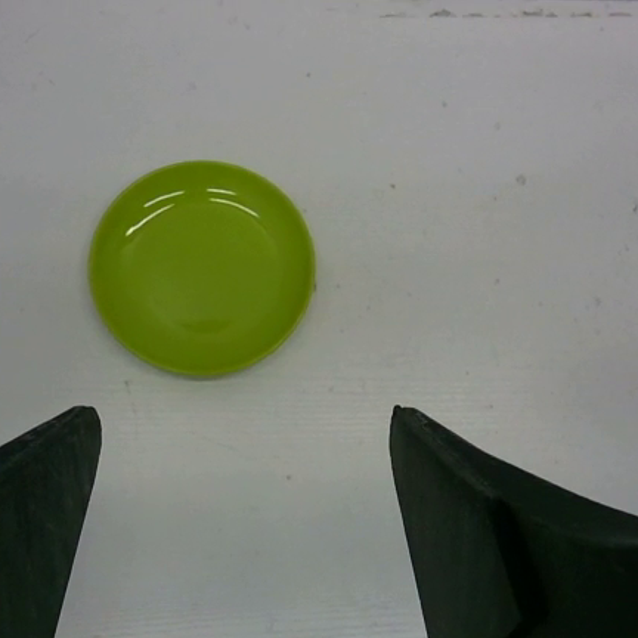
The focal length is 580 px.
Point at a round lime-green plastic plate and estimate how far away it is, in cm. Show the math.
Location: (200, 268)
Edges: (89, 268), (313, 268)
Size in pixels = 313 - 89 = 224 px
True size: about 14.9 cm
Distance from the camera = focal length * true size / size in pixels = 580 * 14.9 / 224 = 38.6 cm
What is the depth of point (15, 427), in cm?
37.3
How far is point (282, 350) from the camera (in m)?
0.39
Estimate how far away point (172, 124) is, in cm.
41.7
